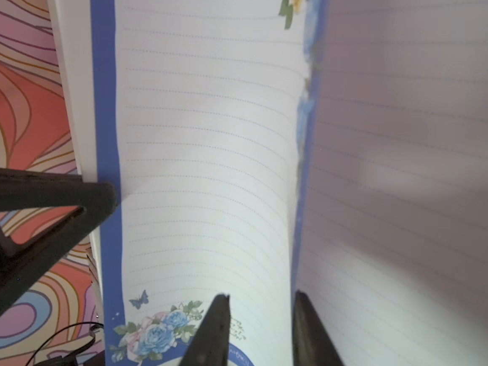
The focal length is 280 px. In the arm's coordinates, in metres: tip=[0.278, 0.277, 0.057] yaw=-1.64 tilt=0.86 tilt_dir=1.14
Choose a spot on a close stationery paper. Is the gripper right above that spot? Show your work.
Close stationery paper: at (465, 228)
Where the gripper would land: (340, 256)
Offset right in the image ≈ 0.044 m
Offset up in the image ≈ 0.028 m
Image right, in the arm's axes = (cos(yaw), sin(yaw)) = (cos(-1.64), sin(-1.64)) = (-0.069, -0.998)
Image up, in the arm's axes = (-sin(yaw), cos(yaw)) = (0.998, -0.069)
Move = offset right × image right + offset up × image up = 0.044 × (-0.069, -0.998) + 0.028 × (0.998, -0.069) = (0.025, -0.046) m
New position = tip + move = (0.278, 0.277) + (0.025, -0.046) = (0.303, 0.231) m
Length of the move = √(0.025² + (-0.046)²) = 0.052 m
Lined up (within 0.02 m)? 0.052 ≥ 0.02, so no
